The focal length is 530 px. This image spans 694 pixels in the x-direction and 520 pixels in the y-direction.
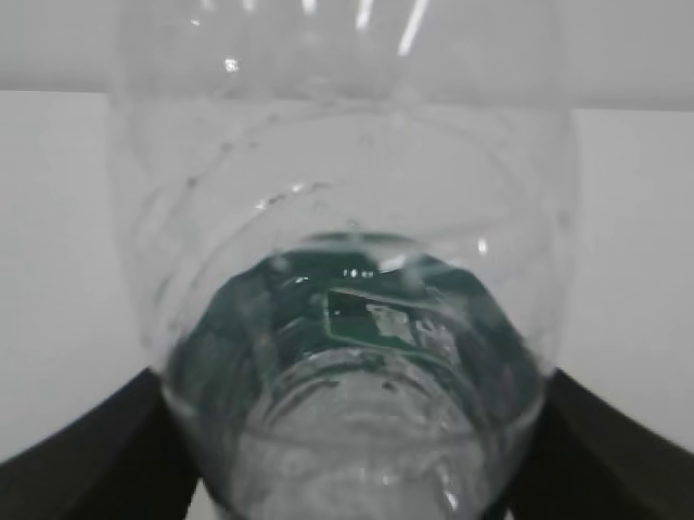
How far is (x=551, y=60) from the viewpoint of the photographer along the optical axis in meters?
0.336

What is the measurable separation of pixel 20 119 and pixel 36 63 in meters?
0.083

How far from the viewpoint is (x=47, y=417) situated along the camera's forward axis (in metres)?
0.173

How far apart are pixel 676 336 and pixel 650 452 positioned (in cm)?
13.9

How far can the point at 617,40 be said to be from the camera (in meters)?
0.333

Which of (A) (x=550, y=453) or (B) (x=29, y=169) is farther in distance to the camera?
(B) (x=29, y=169)

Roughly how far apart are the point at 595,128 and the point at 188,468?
0.300 metres

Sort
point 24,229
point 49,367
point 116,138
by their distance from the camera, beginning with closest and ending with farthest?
point 49,367 < point 24,229 < point 116,138

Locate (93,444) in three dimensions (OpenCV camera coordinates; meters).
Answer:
(-0.036, 0.029, 0.075)

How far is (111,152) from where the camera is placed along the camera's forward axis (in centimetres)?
32.5

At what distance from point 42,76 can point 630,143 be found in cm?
42.0

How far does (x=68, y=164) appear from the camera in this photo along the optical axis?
30.5 centimetres

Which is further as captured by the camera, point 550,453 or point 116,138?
point 116,138

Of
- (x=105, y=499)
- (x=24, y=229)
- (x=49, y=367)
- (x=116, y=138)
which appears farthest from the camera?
(x=116, y=138)

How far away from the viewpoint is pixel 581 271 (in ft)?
0.716

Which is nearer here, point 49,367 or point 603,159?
point 49,367

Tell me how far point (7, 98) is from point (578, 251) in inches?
15.38

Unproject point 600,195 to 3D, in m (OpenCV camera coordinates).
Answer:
(0.122, -0.022, 0.261)

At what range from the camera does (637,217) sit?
246 mm

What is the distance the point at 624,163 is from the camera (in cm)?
28.5

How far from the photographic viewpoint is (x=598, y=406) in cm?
8.5

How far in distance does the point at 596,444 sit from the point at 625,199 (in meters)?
0.212

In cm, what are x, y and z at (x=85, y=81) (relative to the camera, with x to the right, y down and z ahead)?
(-20.4, -12.3, 41.5)
